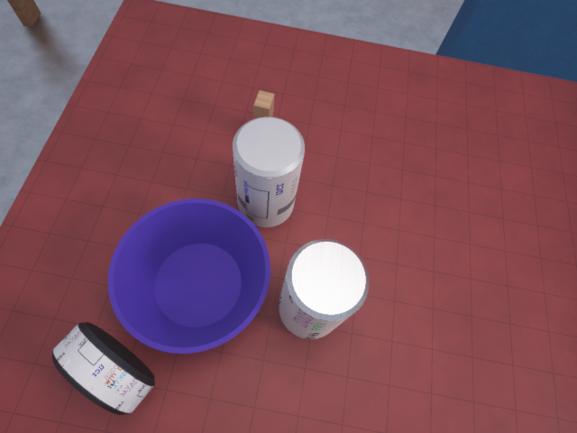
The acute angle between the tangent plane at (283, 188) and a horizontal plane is 90°.
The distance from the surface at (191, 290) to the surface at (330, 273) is 17 cm.
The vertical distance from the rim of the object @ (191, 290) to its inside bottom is 5 cm.
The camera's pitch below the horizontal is 65°.
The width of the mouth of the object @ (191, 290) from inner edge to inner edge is 14 cm.
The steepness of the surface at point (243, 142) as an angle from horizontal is 0°.
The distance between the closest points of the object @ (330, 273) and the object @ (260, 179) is 7 cm.
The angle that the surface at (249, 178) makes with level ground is 90°.
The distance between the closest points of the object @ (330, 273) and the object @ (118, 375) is 13 cm.
